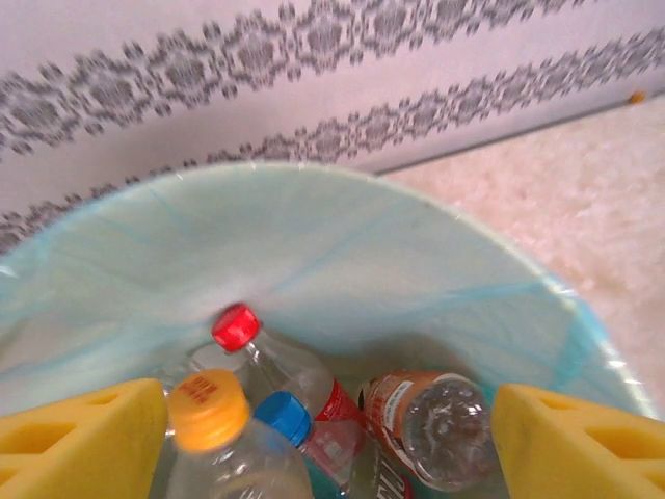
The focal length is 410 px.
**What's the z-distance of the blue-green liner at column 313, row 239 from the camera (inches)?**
8.1

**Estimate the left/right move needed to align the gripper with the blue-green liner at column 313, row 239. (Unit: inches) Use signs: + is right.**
-0.3

